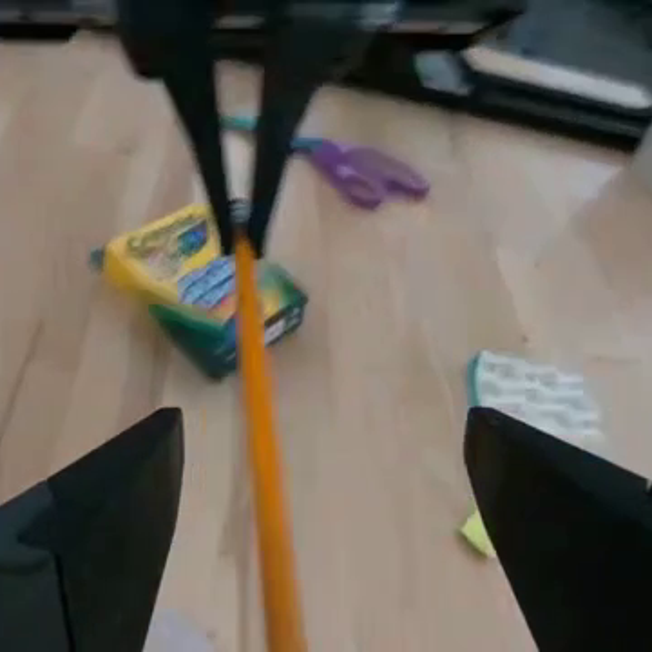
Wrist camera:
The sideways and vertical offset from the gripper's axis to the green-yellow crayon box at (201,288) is 46 millimeters to the left and 37 millimeters down.
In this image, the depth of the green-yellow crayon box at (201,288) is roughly 323 millimeters.
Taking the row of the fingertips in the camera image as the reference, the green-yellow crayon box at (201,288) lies above it.
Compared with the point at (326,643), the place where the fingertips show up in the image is higher.
